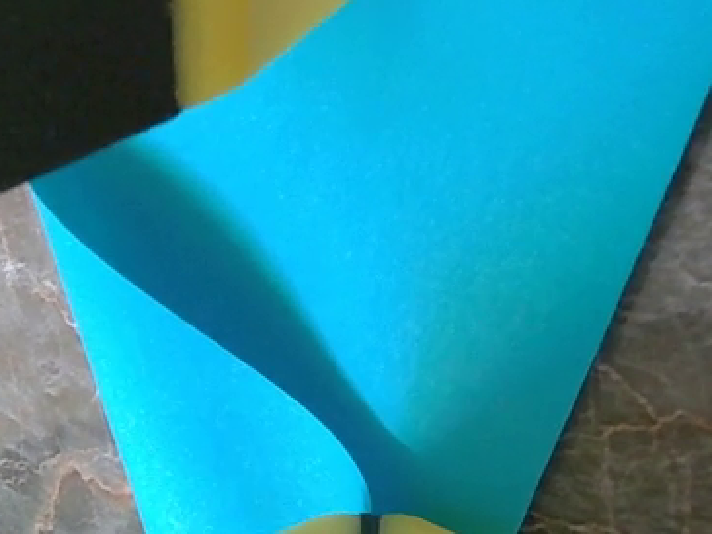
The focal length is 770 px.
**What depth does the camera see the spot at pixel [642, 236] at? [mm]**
Looks like 74 millimetres.

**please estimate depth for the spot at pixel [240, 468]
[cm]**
The camera is 11.2 centimetres from the spot at pixel [240, 468].

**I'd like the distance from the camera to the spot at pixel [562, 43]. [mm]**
Looks like 73 millimetres.

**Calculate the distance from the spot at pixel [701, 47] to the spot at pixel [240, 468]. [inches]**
It's about 3.2 inches.

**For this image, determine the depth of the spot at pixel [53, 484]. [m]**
0.161 metres or so.

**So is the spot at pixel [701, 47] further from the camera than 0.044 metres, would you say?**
yes

